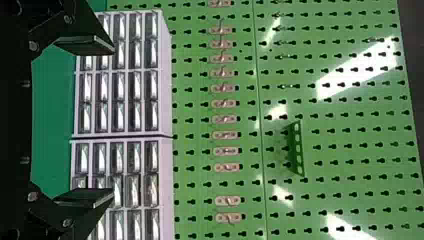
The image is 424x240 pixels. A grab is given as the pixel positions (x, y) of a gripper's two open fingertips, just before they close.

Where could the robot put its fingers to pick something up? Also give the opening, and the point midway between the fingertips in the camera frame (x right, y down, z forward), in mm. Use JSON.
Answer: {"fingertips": [[289, 139], [311, 144]], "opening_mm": 65, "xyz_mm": [254, 58, 630]}

